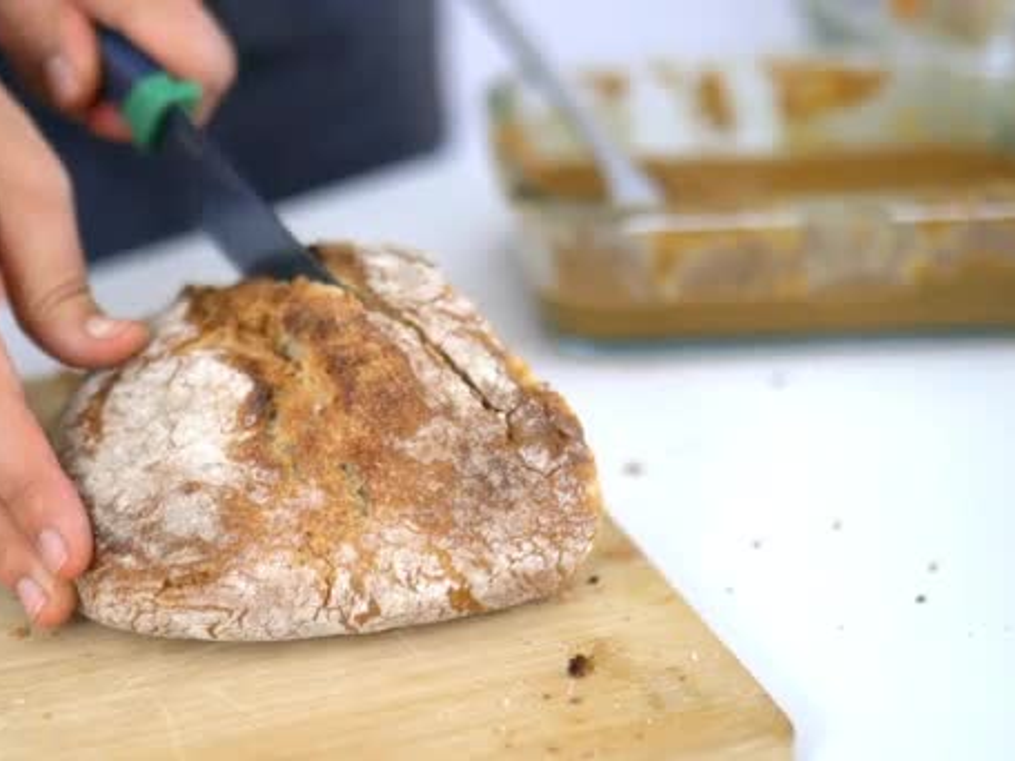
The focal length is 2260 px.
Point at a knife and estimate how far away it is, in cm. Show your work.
Position in the image: (201, 165)
Edge pixels: (99, 34), (292, 279)
Span in pixels = √((292 - 99)² + (279 - 34)²) = 312 px
Real span ≈ 9.3 cm
Distance = focal length · real span / span in pixels = 2260 · 9.3 / 312 = 67.4 cm
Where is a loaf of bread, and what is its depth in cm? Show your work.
Position in the image: (326, 463)
Edge pixels: (72, 477), (584, 450)
Span in pixels = √((584 - 72)² + (477 - 450)²) = 513 px
Real span ≈ 13.8 cm
Distance = focal length · real span / span in pixels = 2260 · 13.8 / 513 = 60.8 cm
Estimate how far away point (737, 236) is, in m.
0.734
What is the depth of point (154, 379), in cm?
63.7
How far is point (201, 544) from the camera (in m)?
0.591
